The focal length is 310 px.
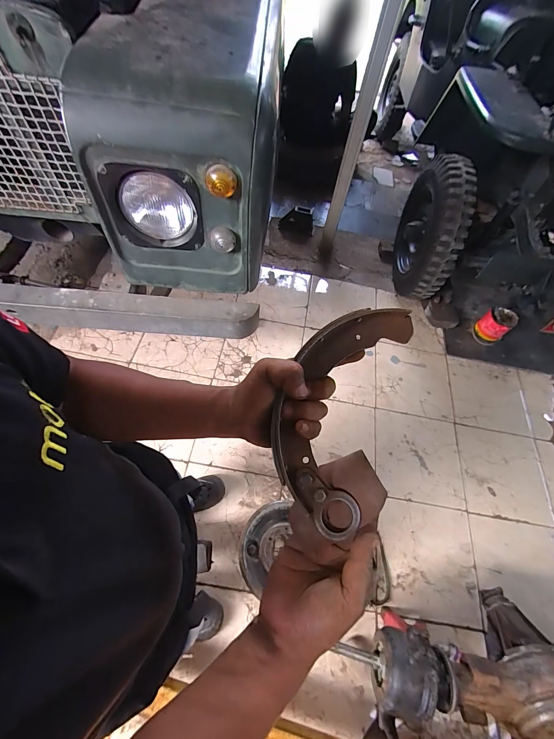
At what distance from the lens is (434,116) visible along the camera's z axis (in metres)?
1.656

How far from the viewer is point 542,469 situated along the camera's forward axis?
1.417 meters

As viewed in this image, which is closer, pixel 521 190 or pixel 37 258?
pixel 521 190

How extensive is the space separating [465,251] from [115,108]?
5.237 feet

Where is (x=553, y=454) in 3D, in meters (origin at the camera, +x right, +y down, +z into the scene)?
(1.310, 0.401, 1.458)

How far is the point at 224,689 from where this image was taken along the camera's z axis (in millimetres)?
240

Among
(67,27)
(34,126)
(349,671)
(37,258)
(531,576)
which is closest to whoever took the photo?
(67,27)

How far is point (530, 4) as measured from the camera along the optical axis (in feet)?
4.010

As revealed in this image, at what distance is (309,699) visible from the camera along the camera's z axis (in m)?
1.024

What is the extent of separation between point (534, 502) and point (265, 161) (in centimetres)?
169.7

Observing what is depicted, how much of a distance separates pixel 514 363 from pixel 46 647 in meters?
2.151

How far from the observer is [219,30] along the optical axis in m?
0.675

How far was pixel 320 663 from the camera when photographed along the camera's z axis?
3.432ft

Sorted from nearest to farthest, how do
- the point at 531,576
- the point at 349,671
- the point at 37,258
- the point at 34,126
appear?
the point at 34,126 → the point at 349,671 → the point at 531,576 → the point at 37,258

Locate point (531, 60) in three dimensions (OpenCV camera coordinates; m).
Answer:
(1.088, -1.317, 1.315)

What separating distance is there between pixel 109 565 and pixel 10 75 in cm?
95.8

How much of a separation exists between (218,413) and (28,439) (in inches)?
5.93

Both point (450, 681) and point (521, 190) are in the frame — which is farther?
point (521, 190)

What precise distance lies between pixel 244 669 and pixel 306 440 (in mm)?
188

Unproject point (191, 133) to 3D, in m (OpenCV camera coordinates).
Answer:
(-0.171, -0.470, 0.614)

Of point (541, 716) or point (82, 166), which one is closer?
point (82, 166)

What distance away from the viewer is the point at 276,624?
25.9 cm

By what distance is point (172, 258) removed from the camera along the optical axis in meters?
0.880
